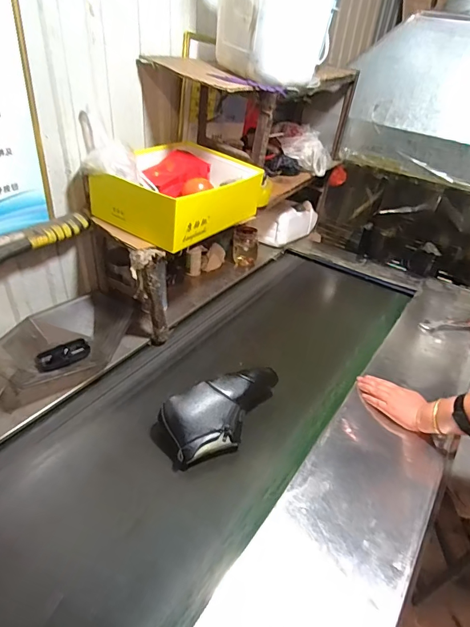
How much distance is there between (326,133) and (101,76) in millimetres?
974

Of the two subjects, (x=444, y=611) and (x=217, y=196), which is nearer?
(x=217, y=196)

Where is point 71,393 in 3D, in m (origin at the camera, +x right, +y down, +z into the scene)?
(-0.390, 0.190, 0.981)

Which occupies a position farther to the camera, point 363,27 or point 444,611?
point 363,27

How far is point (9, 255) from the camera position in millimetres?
962

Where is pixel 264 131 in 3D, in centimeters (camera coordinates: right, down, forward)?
(7.5, -45.2, 102.3)

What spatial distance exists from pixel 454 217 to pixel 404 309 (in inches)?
18.71

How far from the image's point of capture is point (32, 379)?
977 mm

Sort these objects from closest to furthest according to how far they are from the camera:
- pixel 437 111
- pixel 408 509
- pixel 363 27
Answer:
pixel 408 509 → pixel 437 111 → pixel 363 27

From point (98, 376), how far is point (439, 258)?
4.564 feet

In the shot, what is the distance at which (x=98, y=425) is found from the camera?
35.96 inches

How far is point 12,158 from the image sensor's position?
2.845ft

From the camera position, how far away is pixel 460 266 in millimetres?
1696

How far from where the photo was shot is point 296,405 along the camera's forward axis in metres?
0.984

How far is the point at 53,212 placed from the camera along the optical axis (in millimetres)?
1030

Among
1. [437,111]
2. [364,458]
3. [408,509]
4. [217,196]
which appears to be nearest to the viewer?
[408,509]

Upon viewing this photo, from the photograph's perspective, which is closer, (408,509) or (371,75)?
(408,509)

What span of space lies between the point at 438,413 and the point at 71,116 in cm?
102.7

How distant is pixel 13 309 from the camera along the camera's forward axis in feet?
3.631

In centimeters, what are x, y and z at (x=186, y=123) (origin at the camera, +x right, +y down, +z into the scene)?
(-14.3, -55.7, 120.7)

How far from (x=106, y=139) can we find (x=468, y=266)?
4.821 ft

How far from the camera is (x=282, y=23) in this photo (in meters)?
0.865

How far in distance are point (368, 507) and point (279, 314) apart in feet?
2.215
